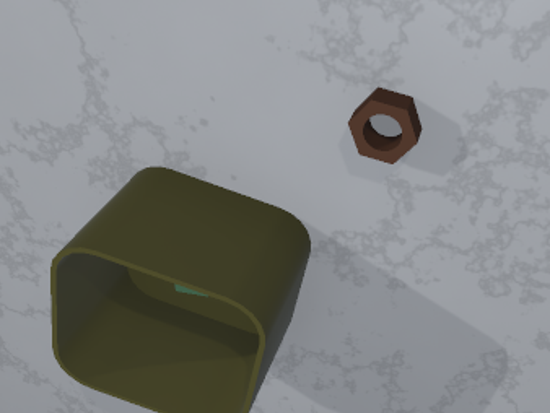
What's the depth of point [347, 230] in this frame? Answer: The distance from the camera to point [347, 230] is 40.9 cm.
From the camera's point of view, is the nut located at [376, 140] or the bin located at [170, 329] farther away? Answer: Between the bin located at [170, 329] and the nut located at [376, 140], the more distant from the lens is the bin.
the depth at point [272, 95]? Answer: The depth at point [272, 95] is 37.7 cm.
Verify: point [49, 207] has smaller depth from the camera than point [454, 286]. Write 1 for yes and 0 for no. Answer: 0
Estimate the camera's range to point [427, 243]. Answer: Along the camera's viewing axis, point [427, 243] is 39.5 cm out.
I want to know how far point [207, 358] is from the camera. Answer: The depth of point [207, 358] is 45.4 cm.
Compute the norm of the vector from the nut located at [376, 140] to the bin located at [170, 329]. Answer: As the crow flies, the nut located at [376, 140] to the bin located at [170, 329] is 20.1 cm.
